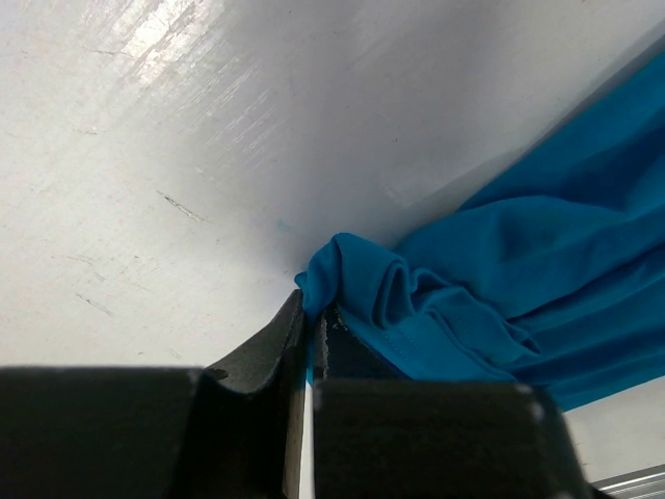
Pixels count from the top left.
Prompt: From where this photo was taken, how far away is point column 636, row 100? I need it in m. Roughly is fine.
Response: Measured from the camera, point column 636, row 100 is 0.11 m away.

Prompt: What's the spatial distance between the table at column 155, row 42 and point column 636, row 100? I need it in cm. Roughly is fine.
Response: As the crow flies, the table at column 155, row 42 to point column 636, row 100 is 13 cm.

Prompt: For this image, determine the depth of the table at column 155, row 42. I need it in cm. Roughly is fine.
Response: The range from the camera to the table at column 155, row 42 is 10 cm.

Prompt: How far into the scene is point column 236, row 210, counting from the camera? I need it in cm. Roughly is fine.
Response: From where the picture was taken, point column 236, row 210 is about 14 cm away.

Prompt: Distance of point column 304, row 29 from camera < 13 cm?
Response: Yep.

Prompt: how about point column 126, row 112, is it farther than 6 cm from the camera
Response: Yep.

